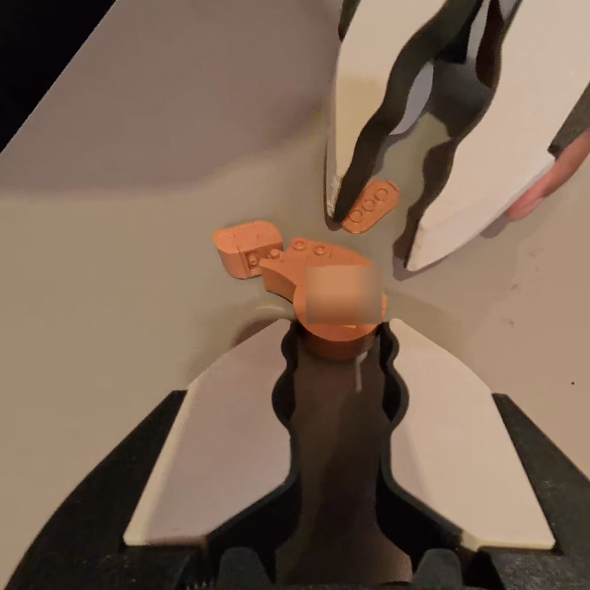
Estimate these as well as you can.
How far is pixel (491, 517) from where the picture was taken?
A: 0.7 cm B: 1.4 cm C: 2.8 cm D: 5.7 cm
D: 5.7 cm
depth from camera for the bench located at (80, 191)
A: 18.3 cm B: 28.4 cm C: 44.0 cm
A: 18.3 cm
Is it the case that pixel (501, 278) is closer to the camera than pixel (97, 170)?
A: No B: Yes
B: Yes
